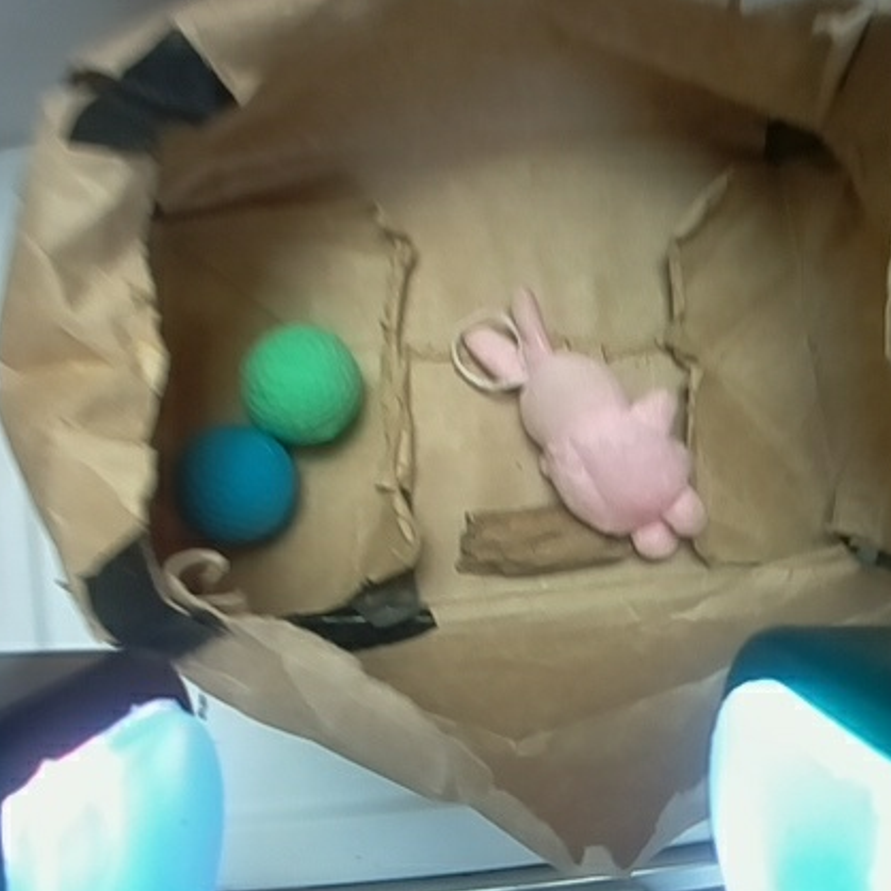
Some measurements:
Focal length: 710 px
Query: Which way would a fan aimed from the pink bunny at the green knitted ball located at (303,382) push the air, left or right as seen by the camera?
Result: left
Query: Hit the blue ball located at (237,478) from its right side, as seen in the image: would it move toward the picture's middle?
Result: no
Query: Within the frame, could more equal-width items be lined up side by side to the left of the pink bunny than to its right?
Result: yes
Query: If a hook dragged the blue ball located at (237,478) horizontally until it reached the nearer side edge of the picture, would it move left or right?
Result: left
